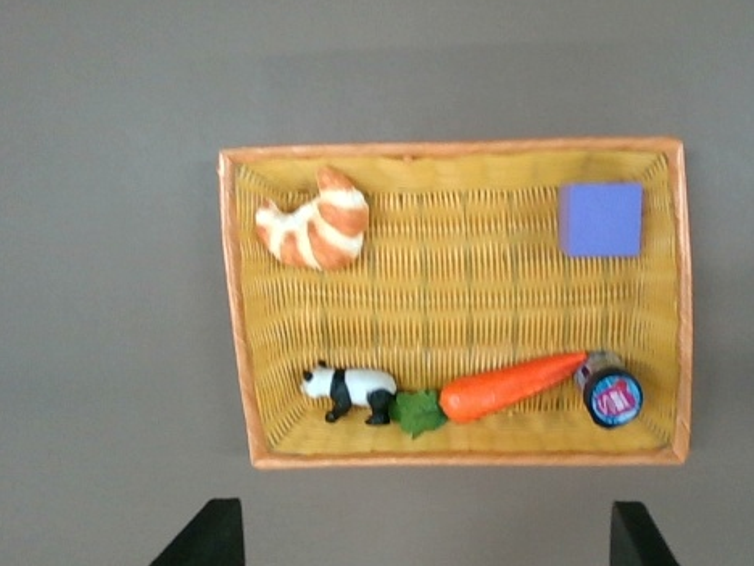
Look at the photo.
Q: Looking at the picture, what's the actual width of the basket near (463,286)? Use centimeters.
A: 27.8 centimeters
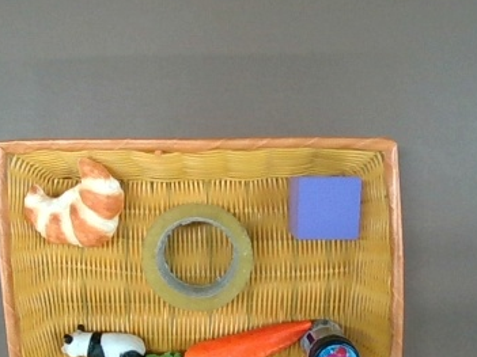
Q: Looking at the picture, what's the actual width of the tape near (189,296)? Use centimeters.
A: 11.2 centimeters
